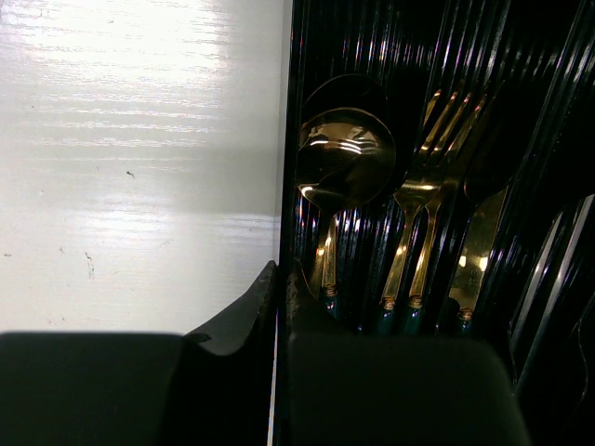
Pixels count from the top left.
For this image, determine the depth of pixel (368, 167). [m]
It's roughly 0.151 m from the lens.

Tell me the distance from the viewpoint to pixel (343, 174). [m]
0.151 m, roughly.

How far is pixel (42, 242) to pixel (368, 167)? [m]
0.152 m

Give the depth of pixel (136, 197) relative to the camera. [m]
Looks like 0.162 m.

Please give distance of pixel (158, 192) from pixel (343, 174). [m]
Around 0.082 m.

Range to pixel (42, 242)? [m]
The camera is 0.167 m from pixel (42, 242).

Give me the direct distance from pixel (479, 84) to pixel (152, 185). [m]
0.143 m or so.

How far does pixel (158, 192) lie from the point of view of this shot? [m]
Looks like 0.162 m.

